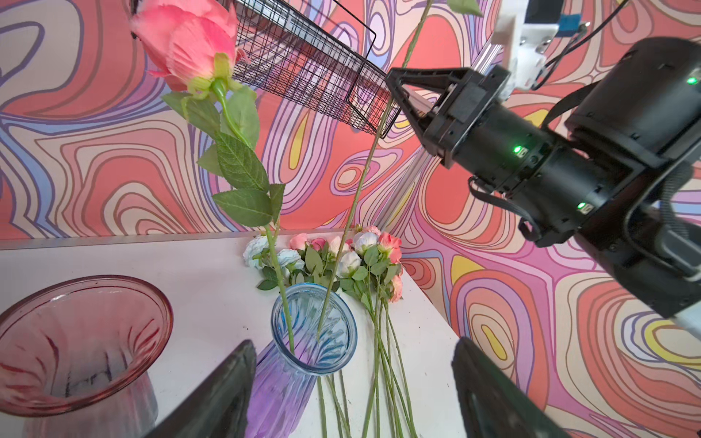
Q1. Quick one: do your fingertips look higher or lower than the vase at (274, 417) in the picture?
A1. higher

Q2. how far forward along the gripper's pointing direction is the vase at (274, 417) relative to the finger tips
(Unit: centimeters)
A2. 10.1

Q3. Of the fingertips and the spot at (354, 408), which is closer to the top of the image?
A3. the fingertips

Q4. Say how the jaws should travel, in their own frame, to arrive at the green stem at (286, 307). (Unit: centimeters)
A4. 7.1 left; 11.9 down; 13.8 forward

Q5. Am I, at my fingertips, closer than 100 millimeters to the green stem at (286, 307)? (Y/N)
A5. N

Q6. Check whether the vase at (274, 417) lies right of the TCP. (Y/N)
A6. N

